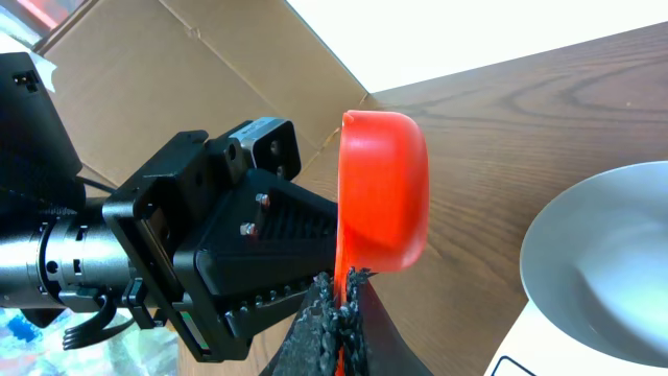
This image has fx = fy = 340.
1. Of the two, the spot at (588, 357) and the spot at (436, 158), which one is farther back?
The spot at (436, 158) lies farther out.
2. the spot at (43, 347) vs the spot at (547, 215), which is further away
The spot at (43, 347) is deeper.
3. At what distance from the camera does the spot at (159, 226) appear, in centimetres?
Roughly 12.6 cm.
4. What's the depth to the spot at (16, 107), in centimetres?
Looks like 14.0 cm.
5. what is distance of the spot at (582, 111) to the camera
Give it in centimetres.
It's about 37.1 cm away.
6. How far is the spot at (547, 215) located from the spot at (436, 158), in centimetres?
I'd say 30.2 cm.
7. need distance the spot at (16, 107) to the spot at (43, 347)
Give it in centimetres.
About 92.3 cm, straight-line.
